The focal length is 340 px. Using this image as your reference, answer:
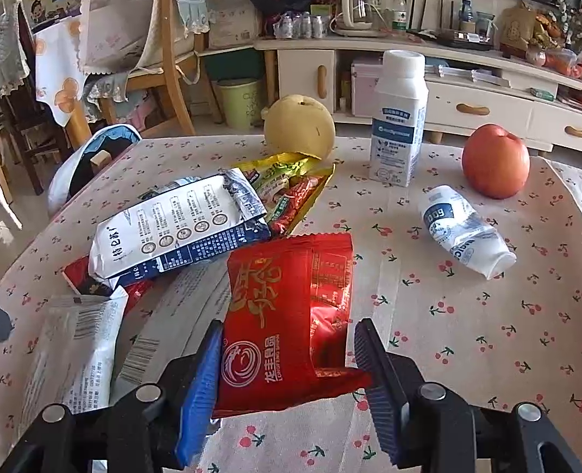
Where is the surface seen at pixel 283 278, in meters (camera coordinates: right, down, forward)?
(-0.002, 0.015, 0.117)

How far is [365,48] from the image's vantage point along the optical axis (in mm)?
1146

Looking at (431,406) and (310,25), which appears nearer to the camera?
(431,406)

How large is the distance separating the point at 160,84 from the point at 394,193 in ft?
4.17

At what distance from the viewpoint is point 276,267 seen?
4.76 inches

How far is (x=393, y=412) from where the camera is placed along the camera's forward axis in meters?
0.07

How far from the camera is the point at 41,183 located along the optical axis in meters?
1.43

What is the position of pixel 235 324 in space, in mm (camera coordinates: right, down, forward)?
(-19, 30, 109)

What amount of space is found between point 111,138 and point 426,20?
144.1cm

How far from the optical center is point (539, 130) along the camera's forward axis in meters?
1.10

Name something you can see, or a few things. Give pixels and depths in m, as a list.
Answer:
- red snack packet (293, 313): 0.107 m
- white-and-blue bag (179, 226): 0.241 m
- apple (494, 159): 0.283 m
- crushed white bottle (462, 232): 0.245 m
- pear (298, 126): 0.334 m
- yellow candy bag (293, 184): 0.284 m

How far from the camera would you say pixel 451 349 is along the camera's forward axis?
0.19 meters

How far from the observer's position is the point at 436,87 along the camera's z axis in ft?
3.78

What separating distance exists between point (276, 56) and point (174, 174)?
44.13 inches

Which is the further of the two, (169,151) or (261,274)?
(169,151)

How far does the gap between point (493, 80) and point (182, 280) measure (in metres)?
1.43

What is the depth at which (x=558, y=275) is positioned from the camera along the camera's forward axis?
219mm

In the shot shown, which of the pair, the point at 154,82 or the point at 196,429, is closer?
the point at 196,429
